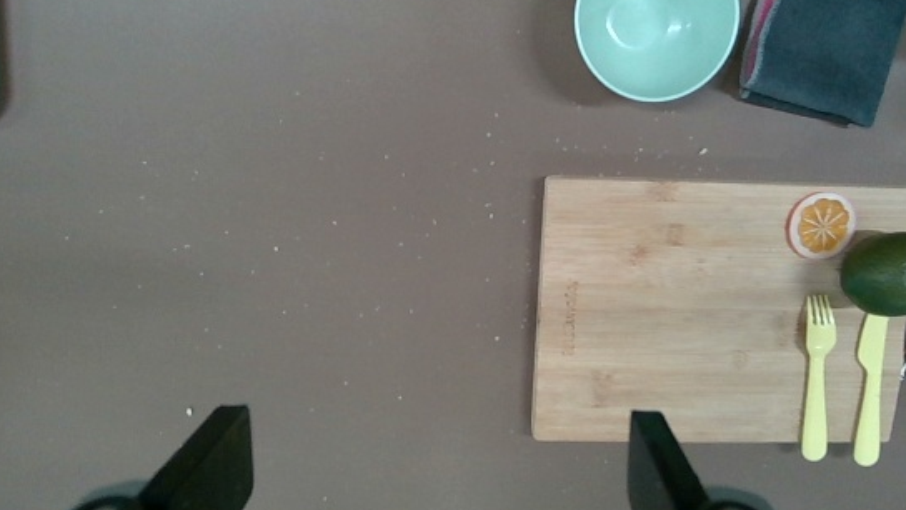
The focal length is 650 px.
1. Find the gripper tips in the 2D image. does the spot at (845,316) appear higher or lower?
higher
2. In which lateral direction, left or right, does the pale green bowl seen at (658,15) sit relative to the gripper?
right
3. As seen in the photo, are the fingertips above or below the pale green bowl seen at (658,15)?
below
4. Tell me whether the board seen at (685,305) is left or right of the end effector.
right
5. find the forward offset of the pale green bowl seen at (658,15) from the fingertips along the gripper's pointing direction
13.9 in
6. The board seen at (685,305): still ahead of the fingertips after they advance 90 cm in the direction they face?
nope
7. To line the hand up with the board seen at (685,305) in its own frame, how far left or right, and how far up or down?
right by 7.1 in; down by 3.2 in
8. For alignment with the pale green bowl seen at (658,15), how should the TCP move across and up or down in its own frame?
right by 5.7 in; up by 6.1 in
